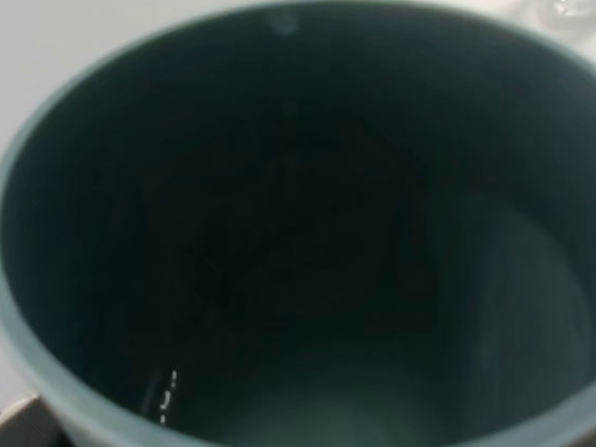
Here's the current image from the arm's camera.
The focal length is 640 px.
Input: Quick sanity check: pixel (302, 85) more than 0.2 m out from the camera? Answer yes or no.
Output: No
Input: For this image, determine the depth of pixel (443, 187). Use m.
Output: 0.123
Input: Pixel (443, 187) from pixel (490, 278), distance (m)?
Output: 0.019
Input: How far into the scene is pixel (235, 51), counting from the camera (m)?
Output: 0.108
